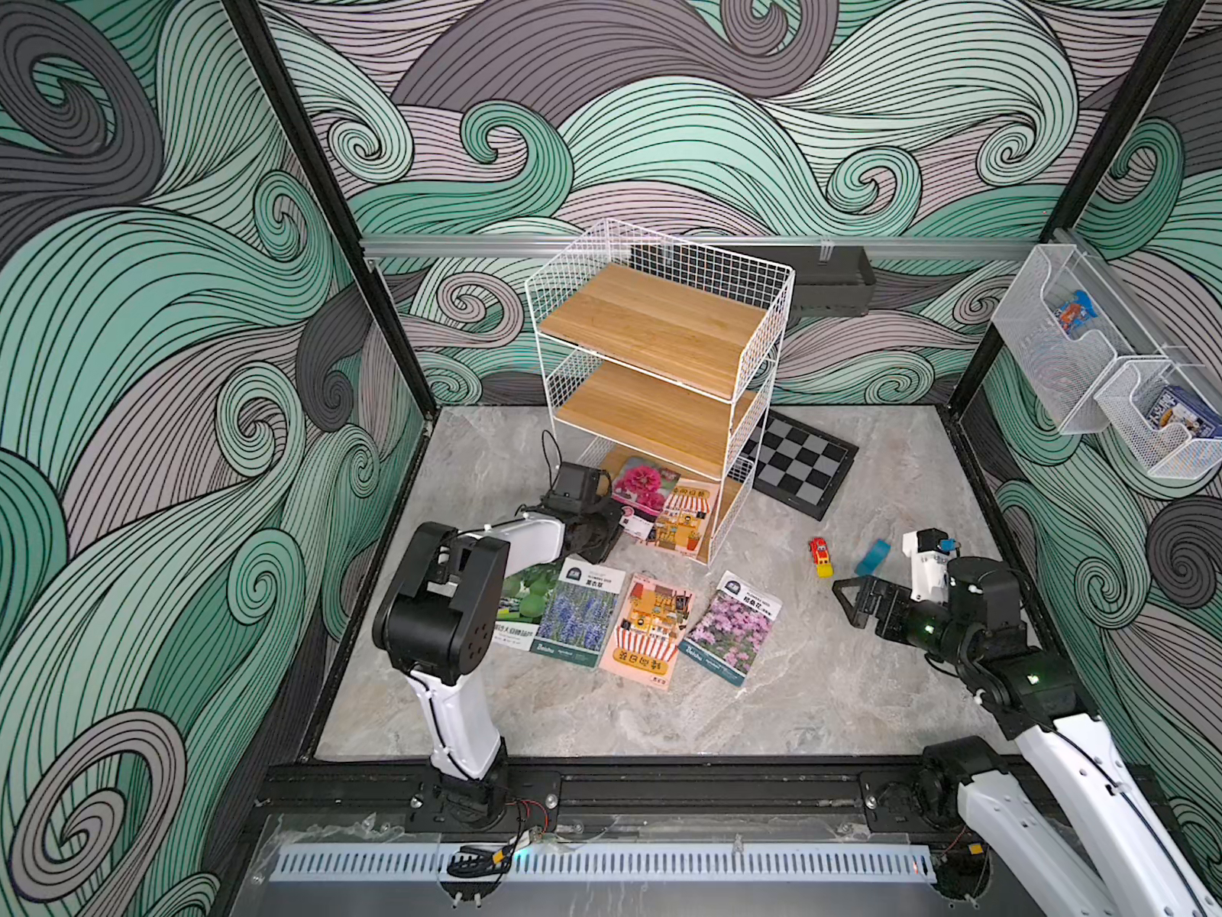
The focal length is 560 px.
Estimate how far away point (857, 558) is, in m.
0.992
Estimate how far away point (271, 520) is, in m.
0.786
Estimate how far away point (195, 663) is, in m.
0.658
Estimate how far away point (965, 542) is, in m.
1.019
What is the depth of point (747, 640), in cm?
89.4
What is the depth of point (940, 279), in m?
1.041
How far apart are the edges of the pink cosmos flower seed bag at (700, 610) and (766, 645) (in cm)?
11.8
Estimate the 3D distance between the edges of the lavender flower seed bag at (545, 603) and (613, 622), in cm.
12.2
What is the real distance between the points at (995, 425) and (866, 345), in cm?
31.0
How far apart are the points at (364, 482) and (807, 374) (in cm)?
92.1
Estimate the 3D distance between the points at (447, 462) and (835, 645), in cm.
81.6
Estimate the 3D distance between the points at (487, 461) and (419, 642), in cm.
67.7
